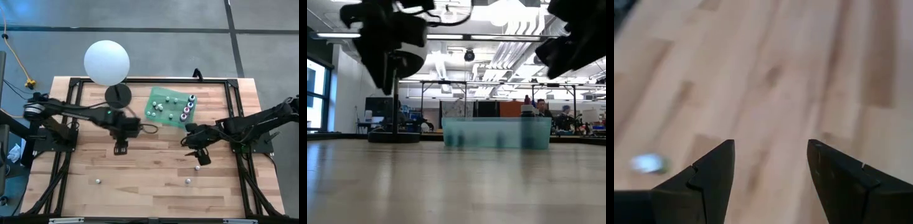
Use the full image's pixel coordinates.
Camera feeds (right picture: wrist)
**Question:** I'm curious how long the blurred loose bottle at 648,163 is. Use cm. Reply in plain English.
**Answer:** Roughly 4.4 centimetres.

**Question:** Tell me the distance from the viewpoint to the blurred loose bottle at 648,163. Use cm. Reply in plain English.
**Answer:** 19.6 centimetres.

